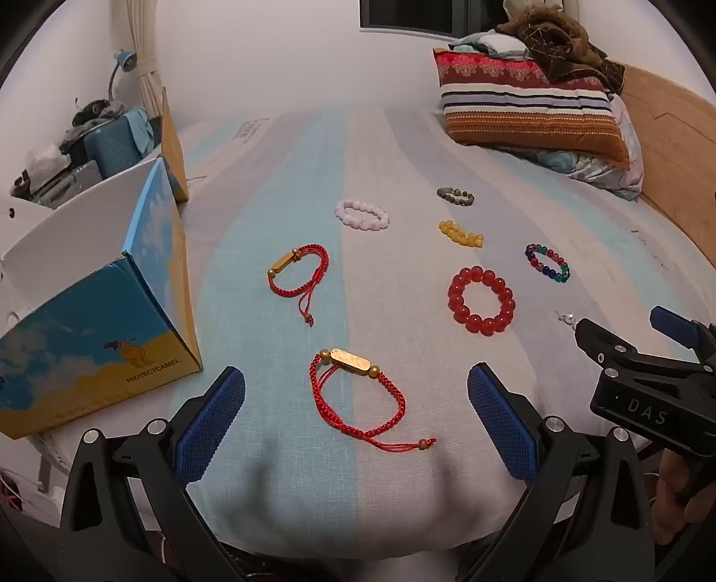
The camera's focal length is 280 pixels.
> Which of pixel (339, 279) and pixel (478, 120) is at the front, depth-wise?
Pixel (339, 279)
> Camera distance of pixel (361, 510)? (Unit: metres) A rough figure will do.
Approx. 0.12 m
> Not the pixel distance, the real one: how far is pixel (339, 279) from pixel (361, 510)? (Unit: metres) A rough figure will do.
Approx. 0.20 m
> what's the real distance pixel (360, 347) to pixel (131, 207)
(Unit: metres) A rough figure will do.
Approx. 0.33 m
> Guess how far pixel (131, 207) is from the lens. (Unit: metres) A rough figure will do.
Approx. 0.25 m
